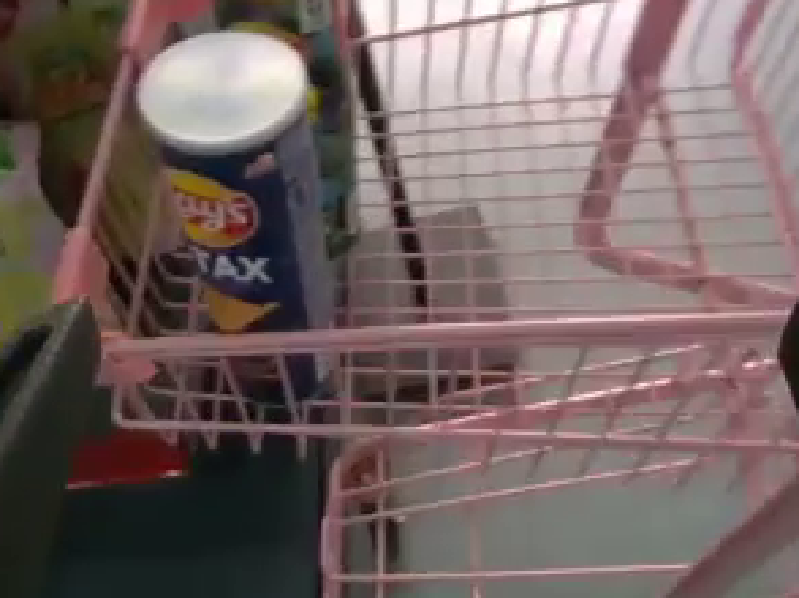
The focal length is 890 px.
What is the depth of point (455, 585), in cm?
104.7
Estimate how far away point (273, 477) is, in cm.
103.8
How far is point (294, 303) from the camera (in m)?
0.440
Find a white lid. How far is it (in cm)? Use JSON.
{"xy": [224, 82], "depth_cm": 36.2}
